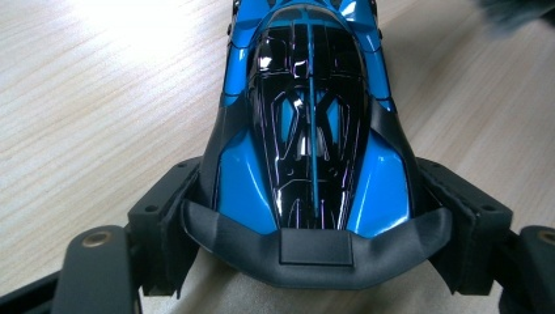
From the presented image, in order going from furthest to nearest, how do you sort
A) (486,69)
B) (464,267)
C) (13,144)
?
(486,69), (13,144), (464,267)

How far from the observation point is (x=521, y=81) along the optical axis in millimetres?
140

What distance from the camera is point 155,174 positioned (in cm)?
11.4

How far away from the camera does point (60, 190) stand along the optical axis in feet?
0.36

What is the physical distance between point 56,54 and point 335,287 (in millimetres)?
176

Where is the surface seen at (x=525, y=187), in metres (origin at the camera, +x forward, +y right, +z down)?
(0.112, 0.098, 0.012)

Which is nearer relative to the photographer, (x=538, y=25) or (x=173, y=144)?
(x=173, y=144)

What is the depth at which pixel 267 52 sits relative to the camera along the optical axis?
0.279ft

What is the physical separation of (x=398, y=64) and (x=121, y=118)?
0.14 meters

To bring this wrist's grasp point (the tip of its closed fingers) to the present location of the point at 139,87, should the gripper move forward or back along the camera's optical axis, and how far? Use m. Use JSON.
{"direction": "forward", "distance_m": 0.024}

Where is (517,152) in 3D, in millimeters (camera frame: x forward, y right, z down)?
(120, 102, -2)

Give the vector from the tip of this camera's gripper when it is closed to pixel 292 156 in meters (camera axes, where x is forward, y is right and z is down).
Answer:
(-0.041, -0.006, -0.008)

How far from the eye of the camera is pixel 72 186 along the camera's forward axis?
0.11m

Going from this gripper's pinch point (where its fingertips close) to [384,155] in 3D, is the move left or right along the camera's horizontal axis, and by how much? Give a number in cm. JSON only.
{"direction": "right", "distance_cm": 1.9}

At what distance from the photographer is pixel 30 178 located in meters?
0.11

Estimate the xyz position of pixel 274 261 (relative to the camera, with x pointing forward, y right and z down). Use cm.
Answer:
(6.0, -0.1, 2.2)

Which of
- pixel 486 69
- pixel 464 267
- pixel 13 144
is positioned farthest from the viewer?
pixel 486 69

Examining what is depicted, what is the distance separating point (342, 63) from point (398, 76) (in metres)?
0.07

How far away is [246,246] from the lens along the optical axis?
6.2 centimetres

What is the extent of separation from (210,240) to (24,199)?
0.310 ft

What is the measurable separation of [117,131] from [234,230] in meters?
0.09

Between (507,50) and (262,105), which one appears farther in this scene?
(507,50)

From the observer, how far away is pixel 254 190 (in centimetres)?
7.2

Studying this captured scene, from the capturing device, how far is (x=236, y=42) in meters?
0.10

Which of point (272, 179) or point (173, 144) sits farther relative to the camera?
point (173, 144)

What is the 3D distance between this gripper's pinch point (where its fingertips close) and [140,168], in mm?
66
